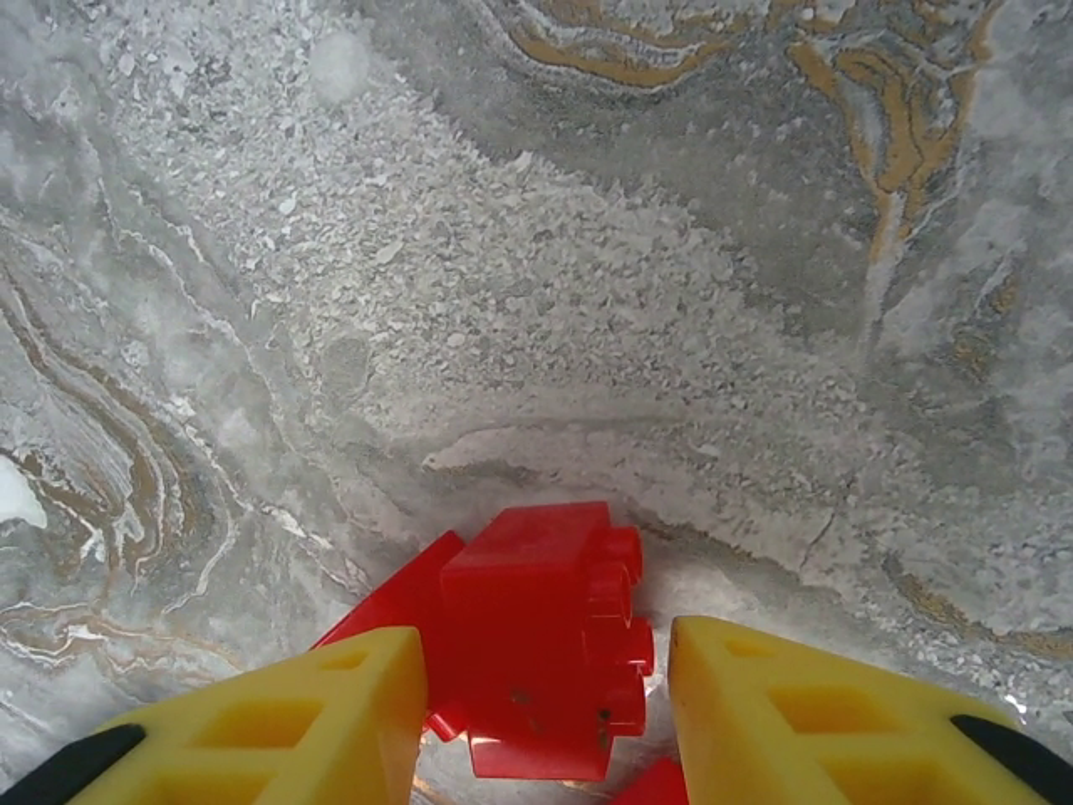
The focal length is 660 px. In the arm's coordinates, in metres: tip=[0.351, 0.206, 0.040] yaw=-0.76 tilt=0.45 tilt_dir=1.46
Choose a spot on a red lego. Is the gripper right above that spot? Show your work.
Red lego: at (537, 629)
Going straight down, the gripper lands at: (546, 651)
Error right in the picture ~ 0.000 m
Error up in the picture ~ 0.006 m
Picture right, in the arm's axes = (cos(yaw), sin(yaw)) = (cos(-0.76), sin(-0.76)) = (0.725, -0.689)
Picture up, in the arm's axes = (-sin(yaw), cos(yaw)) = (0.689, 0.725)
Move = error right * picture right + error up * picture up = 0.000 * (0.725, -0.689) + 0.006 * (0.689, 0.725) = (0.004, 0.004) m
Target = tip + move = (0.351, 0.206) + (0.004, 0.004) = (0.355, 0.210) m
Distance to move = sqrt(0.004**2 + 0.004**2) = 0.006 m
Lined up (within 0.02 m)? 0.006 < 0.02, so yes
